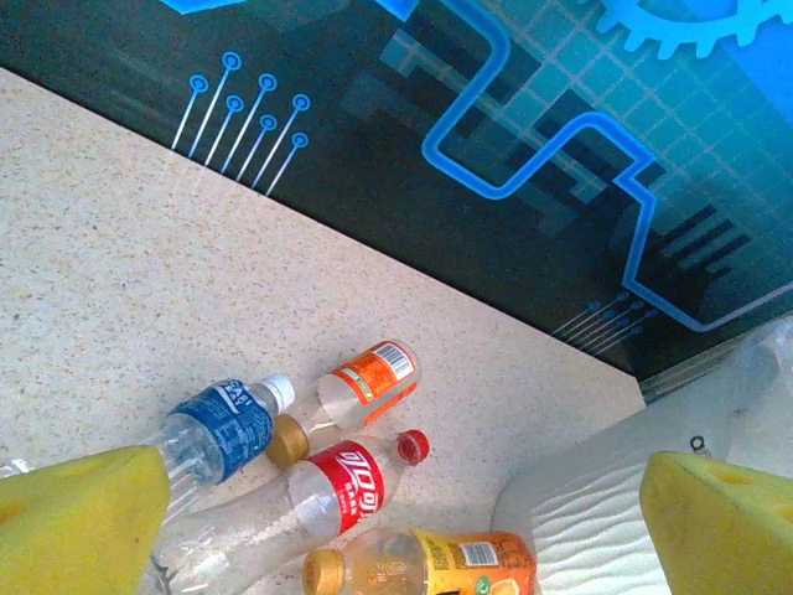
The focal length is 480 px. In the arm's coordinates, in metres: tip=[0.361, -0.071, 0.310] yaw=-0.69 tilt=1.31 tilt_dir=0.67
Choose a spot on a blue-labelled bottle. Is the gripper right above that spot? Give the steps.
Blue-labelled bottle: pixel (223, 428)
Spot straight below the gripper: below the image
Error right in the image ≈ 0.022 m
Error up in the image ≈ 0.117 m
Image right, in the arm's axes = (cos(yaw), sin(yaw)) = (cos(-0.69), sin(-0.69)) = (0.771, -0.637)
Image up, in the arm's axes = (-sin(yaw), cos(yaw)) = (0.637, 0.771)
Move = error right × image right + error up × image up = 0.022 × (0.771, -0.637) + 0.117 × (0.637, 0.771) = (0.091, 0.076) m
New position = tip + move = (0.361, -0.071) + (0.091, 0.076) = (0.452, 0.005) m
Distance to move = √(0.091² + 0.076²) = 0.119 m
Lined up (within 0.02 m)? 0.119 ≥ 0.02, so no
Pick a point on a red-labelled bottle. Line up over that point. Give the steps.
Red-labelled bottle: pixel (332, 486)
Spot straight below the gripper: below the image
Error right in the image ≈ 0.109 m
Error up in the image ≈ 0.100 m
Image right, in the arm's axes = (cos(yaw), sin(yaw)) = (cos(-0.69), sin(-0.69)) = (0.771, -0.637)
Image up, in the arm's axes = (-sin(yaw), cos(yaw)) = (0.637, 0.771)
Move = error right × image right + error up × image up = 0.109 × (0.771, -0.637) + 0.100 × (0.637, 0.771) = (0.148, 0.008) m
New position = tip + move = (0.361, -0.071) + (0.148, 0.008) = (0.509, -0.063) m
Distance to move = √(0.148² + 0.008²) = 0.148 m
Lined up to begin with (within 0.02 m)? 0.148 ≥ 0.02, so no
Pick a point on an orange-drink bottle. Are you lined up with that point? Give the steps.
Orange-drink bottle: pixel (428, 564)
Spot straight below the gripper: below the image
Error right in the image ≈ 0.194 m
Error up in the image ≈ 0.063 m
Image right, in the arm's axes = (cos(yaw), sin(yaw)) = (cos(-0.69), sin(-0.69)) = (0.771, -0.637)
Image up, in the arm's axes = (-sin(yaw), cos(yaw)) = (0.637, 0.771)
Move = error right × image right + error up × image up = 0.194 × (0.771, -0.637) + 0.063 × (0.637, 0.771) = (0.190, -0.075) m
New position = tip + move = (0.361, -0.071) + (0.190, -0.075) = (0.551, -0.146) m
Distance to move = √(0.190² + (-0.075)²) = 0.204 m
Lined up (within 0.02 m)? 0.204 ≥ 0.02, so no
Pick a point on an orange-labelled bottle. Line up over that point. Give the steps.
Orange-labelled bottle: pixel (368, 379)
Spot straight below the gripper: below the image
Error right in the image ≈ 0.132 m
Error up in the image ≈ 0.200 m
Image right, in the arm's axes = (cos(yaw), sin(yaw)) = (cos(-0.69), sin(-0.69)) = (0.771, -0.637)
Image up, in the arm's axes = (-sin(yaw), cos(yaw)) = (0.637, 0.771)
Move = error right × image right + error up × image up = 0.132 × (0.771, -0.637) + 0.200 × (0.637, 0.771) = (0.229, 0.070) m
New position = tip + move = (0.361, -0.071) + (0.229, 0.070) = (0.590, -0.001) m
Distance to move = √(0.229² + 0.070²) = 0.239 m
Lined up to begin with (within 0.02 m)? 0.239 ≥ 0.02, so no
